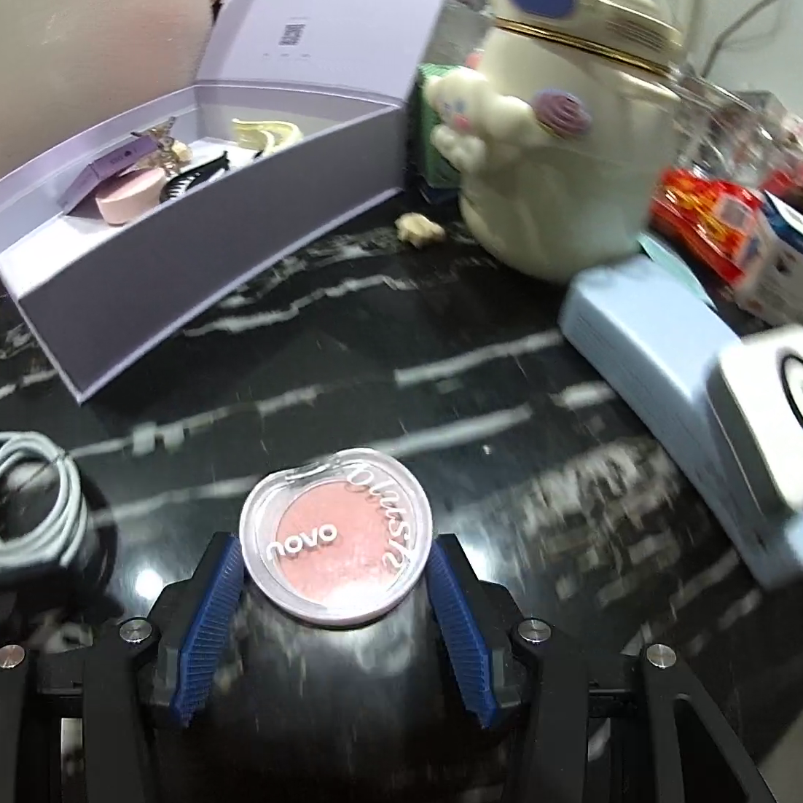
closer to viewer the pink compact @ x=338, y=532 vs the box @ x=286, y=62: The pink compact
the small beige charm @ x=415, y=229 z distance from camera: 0.210 m
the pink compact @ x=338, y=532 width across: 0.055 m
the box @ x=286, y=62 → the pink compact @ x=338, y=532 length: 0.312 m
